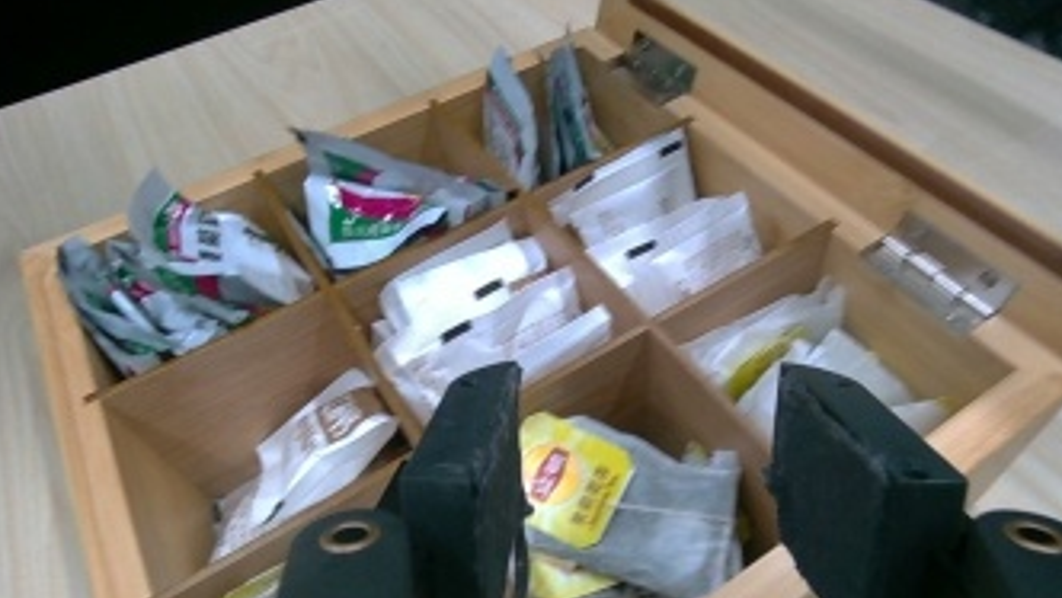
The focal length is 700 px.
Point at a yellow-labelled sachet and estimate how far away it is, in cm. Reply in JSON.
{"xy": [577, 465], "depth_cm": 18.1}
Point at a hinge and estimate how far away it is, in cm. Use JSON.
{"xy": [958, 286], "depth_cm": 19.6}
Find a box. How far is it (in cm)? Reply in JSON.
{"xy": [996, 311], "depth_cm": 19.1}
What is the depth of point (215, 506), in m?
0.24
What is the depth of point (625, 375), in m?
0.20
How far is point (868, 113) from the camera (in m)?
0.37
